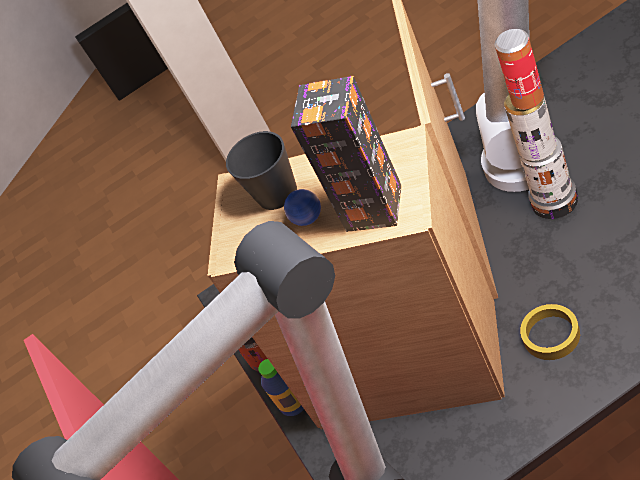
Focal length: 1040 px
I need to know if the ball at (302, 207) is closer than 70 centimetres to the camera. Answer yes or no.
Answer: no
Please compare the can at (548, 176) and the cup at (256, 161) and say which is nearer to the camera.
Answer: The nearer one is the cup.
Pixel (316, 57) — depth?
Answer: I'd say 376 centimetres.
